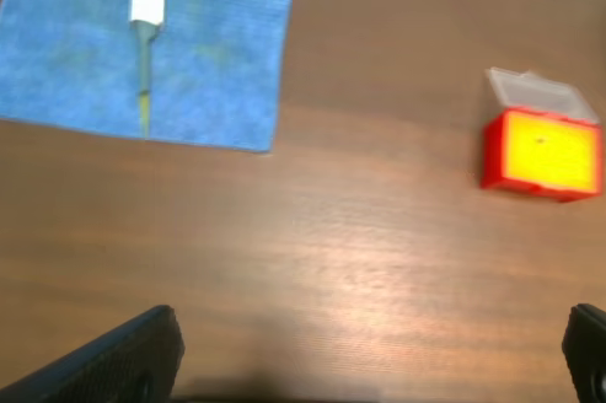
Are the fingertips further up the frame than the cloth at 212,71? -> No.
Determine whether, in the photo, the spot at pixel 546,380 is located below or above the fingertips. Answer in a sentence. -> The spot at pixel 546,380 appears below the fingertips in the photo.
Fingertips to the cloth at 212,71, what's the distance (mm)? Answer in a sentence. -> The straight-line distance between the gripper tips and the cloth at 212,71 is 428 millimeters.
